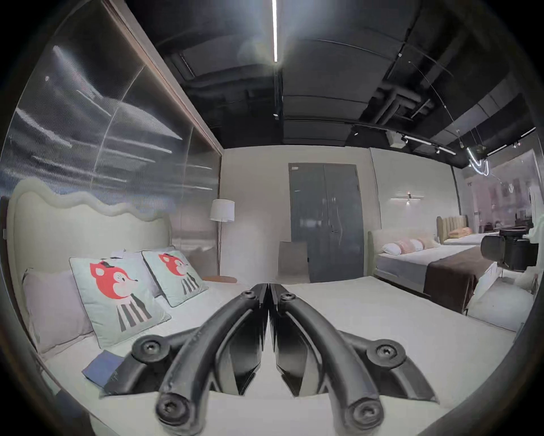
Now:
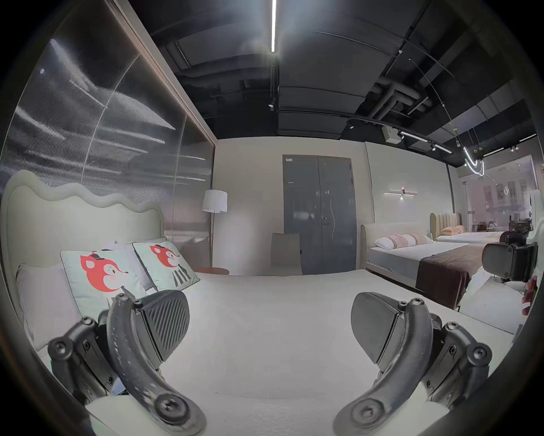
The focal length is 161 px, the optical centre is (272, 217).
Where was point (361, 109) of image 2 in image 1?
[365, 115]
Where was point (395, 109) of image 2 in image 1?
[398, 114]
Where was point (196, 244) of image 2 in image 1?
[204, 253]
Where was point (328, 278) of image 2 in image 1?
[336, 285]
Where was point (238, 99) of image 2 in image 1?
[243, 109]
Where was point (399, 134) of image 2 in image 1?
[403, 138]
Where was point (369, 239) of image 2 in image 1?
[377, 245]
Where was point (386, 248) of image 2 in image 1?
[394, 254]
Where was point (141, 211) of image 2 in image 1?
[149, 220]
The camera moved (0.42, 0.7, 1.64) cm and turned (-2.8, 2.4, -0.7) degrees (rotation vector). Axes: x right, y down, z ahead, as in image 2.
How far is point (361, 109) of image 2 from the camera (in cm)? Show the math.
Match in image 1: (365, 115)
Lens distortion: too large to triangulate
Depth: about 289.5 cm
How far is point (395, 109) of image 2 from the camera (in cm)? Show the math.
Match in image 1: (398, 114)
Lens distortion: too large to triangulate
Depth: about 263.8 cm
